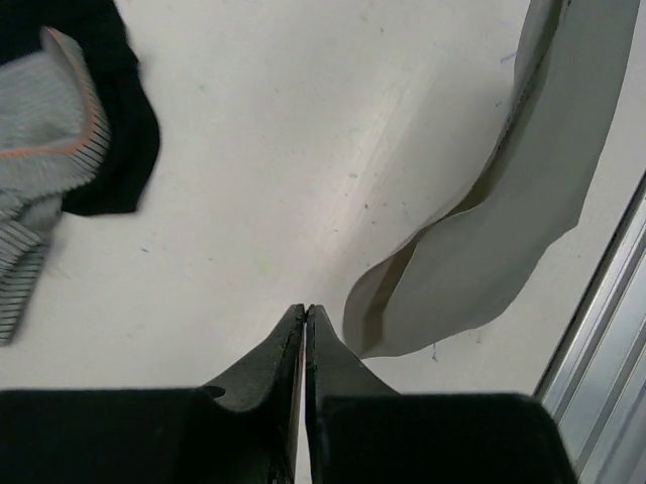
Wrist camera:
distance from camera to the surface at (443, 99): 13.3 in.
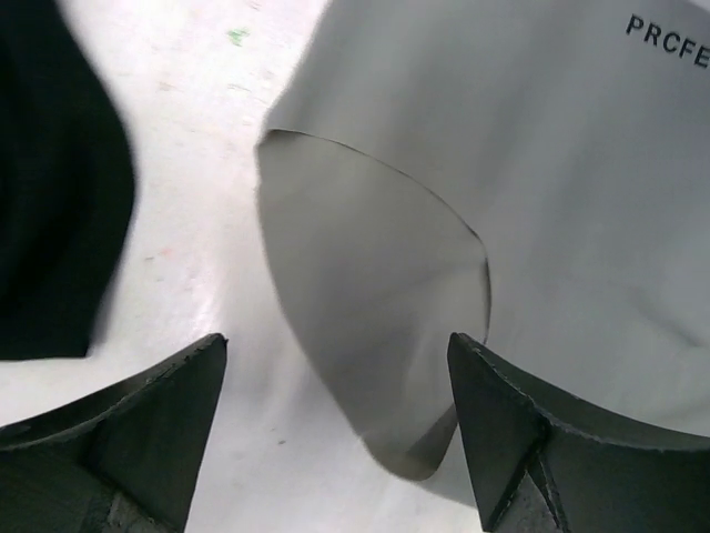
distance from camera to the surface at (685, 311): 7.4 in.
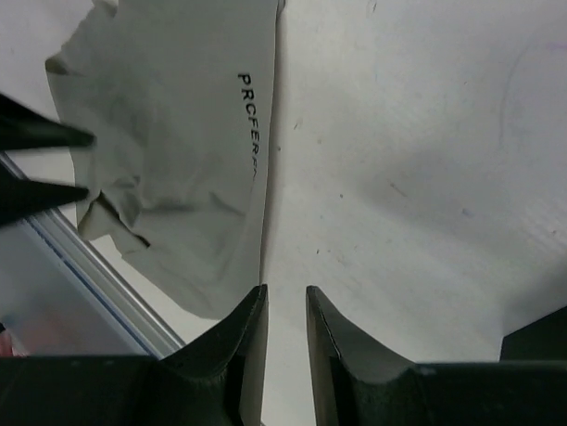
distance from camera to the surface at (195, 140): 9.6 in.
